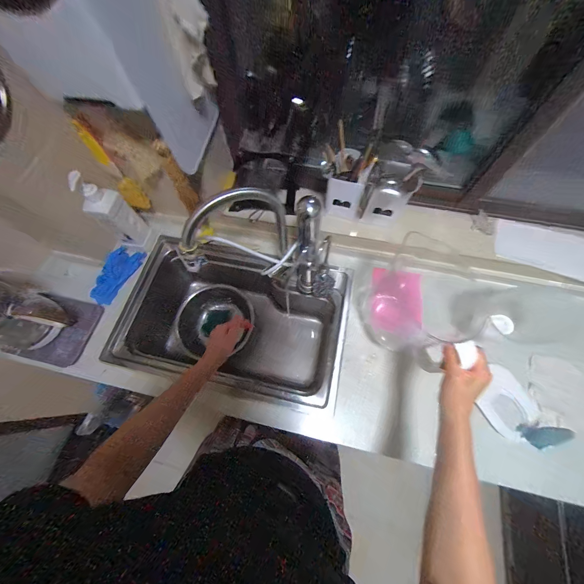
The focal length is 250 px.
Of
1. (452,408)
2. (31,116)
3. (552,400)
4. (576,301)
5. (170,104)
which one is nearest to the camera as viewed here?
(452,408)

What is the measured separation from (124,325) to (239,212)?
19.36 inches

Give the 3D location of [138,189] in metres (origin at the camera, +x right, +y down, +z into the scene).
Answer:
(-0.448, -0.298, 0.719)

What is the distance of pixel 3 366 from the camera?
24.34 inches

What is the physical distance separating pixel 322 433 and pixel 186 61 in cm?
84.5

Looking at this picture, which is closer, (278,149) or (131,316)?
(278,149)

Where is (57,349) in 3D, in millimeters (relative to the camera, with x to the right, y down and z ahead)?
(-644, 158, 676)

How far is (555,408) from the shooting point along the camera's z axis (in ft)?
2.090

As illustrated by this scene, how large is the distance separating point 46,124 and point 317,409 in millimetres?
941

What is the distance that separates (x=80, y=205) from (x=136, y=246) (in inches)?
6.69

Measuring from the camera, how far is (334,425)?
0.632 metres

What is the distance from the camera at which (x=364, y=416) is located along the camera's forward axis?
636 mm

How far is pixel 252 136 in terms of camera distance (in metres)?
0.577

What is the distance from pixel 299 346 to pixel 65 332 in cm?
70.5

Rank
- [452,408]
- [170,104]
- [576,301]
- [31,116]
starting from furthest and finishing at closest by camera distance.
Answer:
[576,301] → [31,116] → [170,104] → [452,408]

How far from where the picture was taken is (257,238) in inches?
33.98

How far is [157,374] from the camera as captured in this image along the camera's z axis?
80.1cm

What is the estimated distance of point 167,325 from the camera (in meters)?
0.842

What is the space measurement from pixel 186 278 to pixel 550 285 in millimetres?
1160

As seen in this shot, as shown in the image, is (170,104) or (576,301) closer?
(170,104)

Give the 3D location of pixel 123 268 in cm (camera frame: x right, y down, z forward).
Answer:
(-52.2, -7.2, 76.3)

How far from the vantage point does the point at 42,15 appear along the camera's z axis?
17.70 inches
